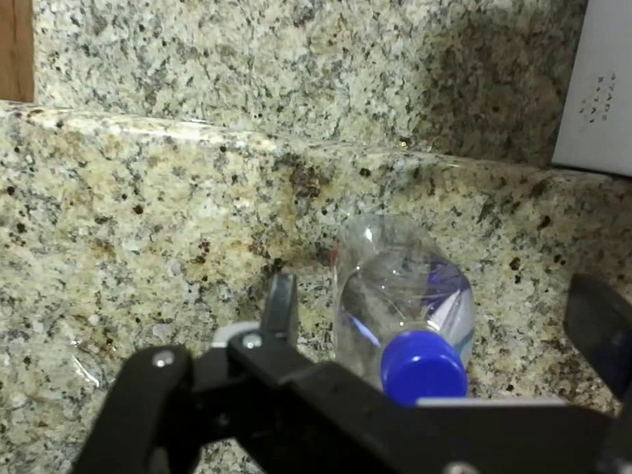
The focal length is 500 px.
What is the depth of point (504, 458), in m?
0.083
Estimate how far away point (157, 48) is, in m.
0.424
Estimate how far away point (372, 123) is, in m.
0.436
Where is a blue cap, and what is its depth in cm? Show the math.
Pixel: (422, 366)
Endpoints: (381, 374), (460, 359)
Span in the image = sqrt((460 - 381)^2 + (374 - 359)^2) = 80 px
Real span: about 2.8 cm
Distance = focal length * real span / span in the image = 500 * 2.8 / 80 = 17.5 cm
